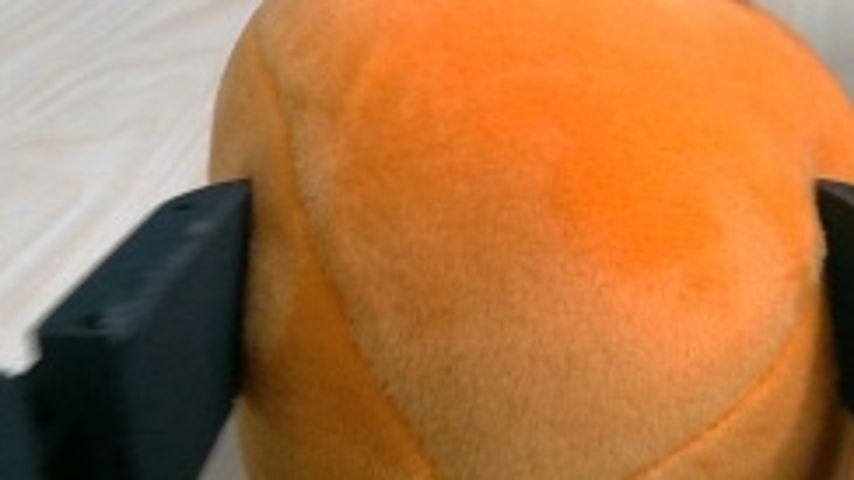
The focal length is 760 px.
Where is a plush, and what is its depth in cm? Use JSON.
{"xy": [530, 131], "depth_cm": 7.6}
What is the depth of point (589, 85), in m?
0.08
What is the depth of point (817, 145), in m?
0.10
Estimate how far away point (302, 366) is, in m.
0.08
